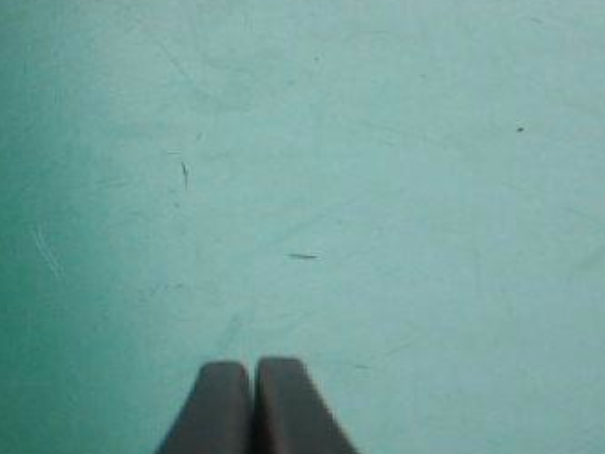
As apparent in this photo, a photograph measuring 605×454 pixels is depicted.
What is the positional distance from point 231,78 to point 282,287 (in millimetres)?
80

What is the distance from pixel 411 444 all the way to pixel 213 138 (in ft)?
0.396

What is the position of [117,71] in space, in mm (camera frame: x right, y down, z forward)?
(-66, -56, 316)

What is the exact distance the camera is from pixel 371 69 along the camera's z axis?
32.8 cm

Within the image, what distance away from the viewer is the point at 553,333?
0.303m

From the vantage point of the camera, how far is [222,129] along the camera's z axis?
31.4 centimetres

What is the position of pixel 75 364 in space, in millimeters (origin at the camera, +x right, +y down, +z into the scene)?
(-71, 43, 281)

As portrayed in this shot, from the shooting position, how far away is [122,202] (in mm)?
301

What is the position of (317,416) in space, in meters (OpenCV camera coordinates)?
(0.002, 0.021, 0.100)

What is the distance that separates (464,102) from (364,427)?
122 mm

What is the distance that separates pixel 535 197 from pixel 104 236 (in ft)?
0.489

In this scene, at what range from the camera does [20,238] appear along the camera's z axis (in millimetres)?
292

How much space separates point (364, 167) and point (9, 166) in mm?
122

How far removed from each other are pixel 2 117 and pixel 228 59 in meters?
0.082

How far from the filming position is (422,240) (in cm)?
30.9

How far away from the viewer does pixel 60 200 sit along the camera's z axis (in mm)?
298

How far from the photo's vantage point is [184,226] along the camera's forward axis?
300mm

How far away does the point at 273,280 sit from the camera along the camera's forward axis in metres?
0.298
